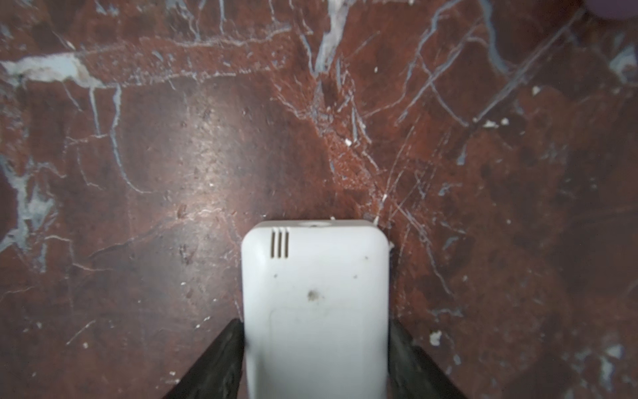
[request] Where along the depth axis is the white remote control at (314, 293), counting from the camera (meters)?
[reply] Around 0.078 m.
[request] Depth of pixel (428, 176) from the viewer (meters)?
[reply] Around 0.092 m.
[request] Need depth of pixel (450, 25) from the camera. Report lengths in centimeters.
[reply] Around 8.7 cm.
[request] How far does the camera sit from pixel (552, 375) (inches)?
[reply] Around 3.8 in.
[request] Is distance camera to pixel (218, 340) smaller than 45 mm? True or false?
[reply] False.
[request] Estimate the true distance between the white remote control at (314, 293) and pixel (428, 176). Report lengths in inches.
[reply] Around 2.5 in.
